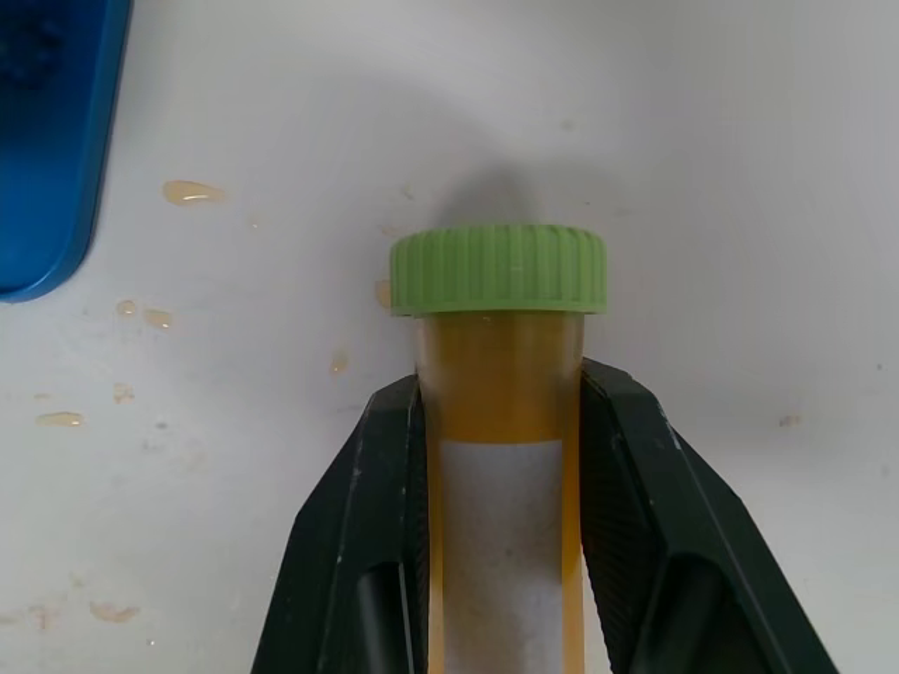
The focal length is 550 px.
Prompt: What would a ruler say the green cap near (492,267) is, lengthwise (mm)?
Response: 33 mm

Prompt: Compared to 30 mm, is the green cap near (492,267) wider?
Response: Nope

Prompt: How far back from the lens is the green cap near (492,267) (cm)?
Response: 7.8 cm

